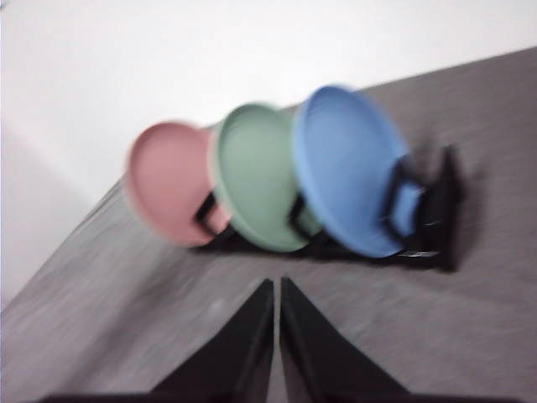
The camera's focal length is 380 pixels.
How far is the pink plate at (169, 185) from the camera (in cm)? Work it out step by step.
Actual size: about 18.2 cm
Opposite edges: (166, 122), (170, 240)
Size in pixels = sqrt((170 - 166)^2 + (240 - 122)^2) = 118 px
Depth = focal length * actual size / size in pixels = 380 * 18.2 / 118 = 58.6 cm
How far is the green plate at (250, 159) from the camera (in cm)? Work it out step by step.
Actual size: about 18.0 cm
Opposite edges: (245, 105), (263, 247)
Size in pixels = sqrt((263 - 245)^2 + (247 - 105)^2) = 143 px
Depth = focal length * actual size / size in pixels = 380 * 18.0 / 143 = 47.8 cm
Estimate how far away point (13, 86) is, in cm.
122.6
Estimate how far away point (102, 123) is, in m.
1.22
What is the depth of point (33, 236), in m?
1.48
